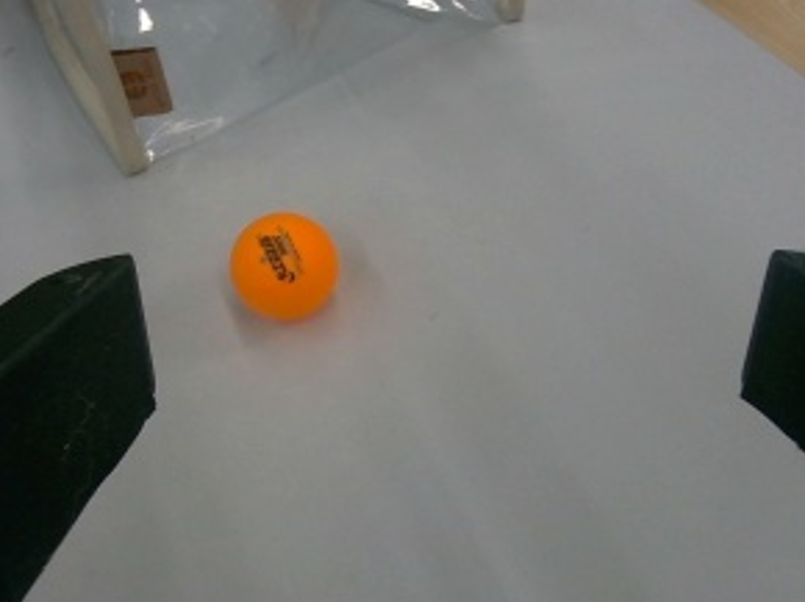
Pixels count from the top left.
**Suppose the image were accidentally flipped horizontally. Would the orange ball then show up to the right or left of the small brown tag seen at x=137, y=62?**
left

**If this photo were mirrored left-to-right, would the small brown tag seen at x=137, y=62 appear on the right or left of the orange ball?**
right

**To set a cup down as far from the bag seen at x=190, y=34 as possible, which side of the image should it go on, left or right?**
right

